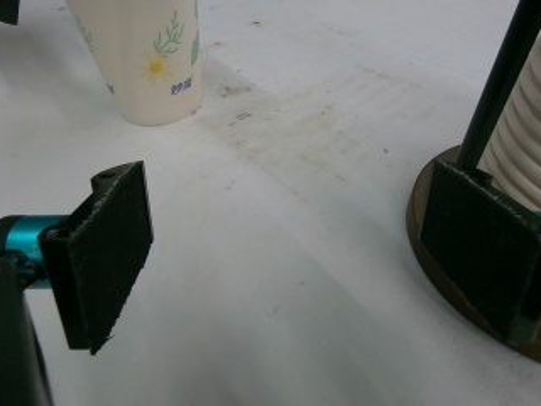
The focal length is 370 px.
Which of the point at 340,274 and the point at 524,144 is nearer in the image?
the point at 524,144

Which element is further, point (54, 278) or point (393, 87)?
point (393, 87)

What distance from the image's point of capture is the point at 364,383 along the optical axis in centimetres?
11.5

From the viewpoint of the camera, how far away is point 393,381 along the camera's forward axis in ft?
0.38

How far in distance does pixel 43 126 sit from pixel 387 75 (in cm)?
22.2

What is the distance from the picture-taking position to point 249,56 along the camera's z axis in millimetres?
274

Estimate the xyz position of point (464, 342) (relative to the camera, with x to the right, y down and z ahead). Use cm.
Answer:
(6.4, 4.6, 12.3)

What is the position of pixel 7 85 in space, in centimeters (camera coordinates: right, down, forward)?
(-18.9, -8.4, 25.4)

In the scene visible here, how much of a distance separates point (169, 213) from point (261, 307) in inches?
2.46

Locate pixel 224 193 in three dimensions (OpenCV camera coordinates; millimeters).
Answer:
(-22, -4, 173)

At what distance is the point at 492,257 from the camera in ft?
0.26

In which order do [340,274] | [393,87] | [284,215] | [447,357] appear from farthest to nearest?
[393,87] > [284,215] > [340,274] > [447,357]

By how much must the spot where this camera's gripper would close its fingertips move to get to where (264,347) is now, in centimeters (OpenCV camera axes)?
(-0.7, 4.0, 1.0)

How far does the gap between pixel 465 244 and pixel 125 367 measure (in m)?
0.11

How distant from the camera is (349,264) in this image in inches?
5.69

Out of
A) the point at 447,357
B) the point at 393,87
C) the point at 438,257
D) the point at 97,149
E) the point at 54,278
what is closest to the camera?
the point at 54,278

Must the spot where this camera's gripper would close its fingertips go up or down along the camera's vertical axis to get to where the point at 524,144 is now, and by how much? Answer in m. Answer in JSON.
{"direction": "up", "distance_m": 0.025}

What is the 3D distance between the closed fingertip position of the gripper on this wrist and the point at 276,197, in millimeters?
60

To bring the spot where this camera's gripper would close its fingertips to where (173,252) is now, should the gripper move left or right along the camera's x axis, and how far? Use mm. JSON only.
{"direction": "left", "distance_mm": 45}

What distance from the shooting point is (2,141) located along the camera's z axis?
8.15 inches

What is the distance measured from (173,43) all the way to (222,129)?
5.1 cm

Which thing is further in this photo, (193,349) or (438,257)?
(193,349)

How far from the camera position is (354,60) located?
0.26m

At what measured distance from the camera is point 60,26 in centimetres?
32.9

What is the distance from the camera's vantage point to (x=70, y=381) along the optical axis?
116mm

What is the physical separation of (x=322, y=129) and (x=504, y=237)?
14.2 centimetres

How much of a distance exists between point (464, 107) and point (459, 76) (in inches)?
1.44
